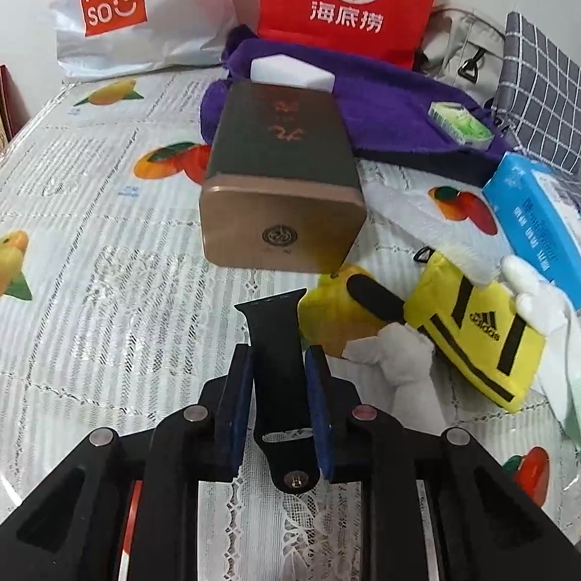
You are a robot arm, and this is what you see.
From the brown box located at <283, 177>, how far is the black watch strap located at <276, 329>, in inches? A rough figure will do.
3in
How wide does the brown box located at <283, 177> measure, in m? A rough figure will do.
Maybe 0.07m.
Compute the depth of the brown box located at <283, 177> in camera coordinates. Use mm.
139mm, roughly.
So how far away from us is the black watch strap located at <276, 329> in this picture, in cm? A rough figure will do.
Depth: 13cm.
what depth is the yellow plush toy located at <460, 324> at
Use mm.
150mm or so.
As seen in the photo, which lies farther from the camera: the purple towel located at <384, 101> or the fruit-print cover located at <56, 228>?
The more distant is the purple towel.
